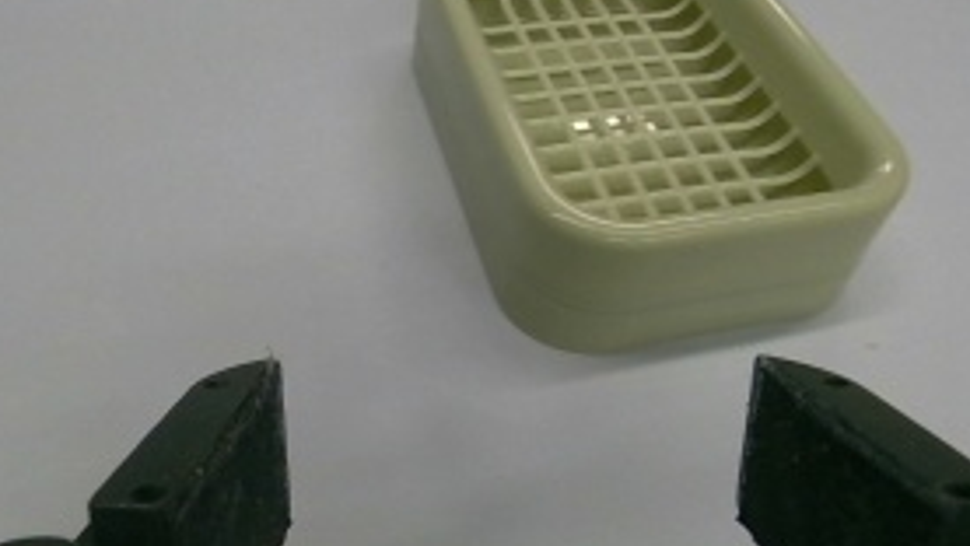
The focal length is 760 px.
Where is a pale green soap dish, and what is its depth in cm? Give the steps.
Location: (677, 162)
Endpoints: (442, 148), (898, 148)
Size in the image = 898 - 442 = 456 px
Physical size: about 10.0 cm
Depth = focal length * physical size / size in the image = 760 * 10.0 / 456 = 16.7 cm
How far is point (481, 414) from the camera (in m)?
0.15
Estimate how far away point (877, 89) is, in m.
0.22
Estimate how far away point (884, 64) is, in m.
0.23
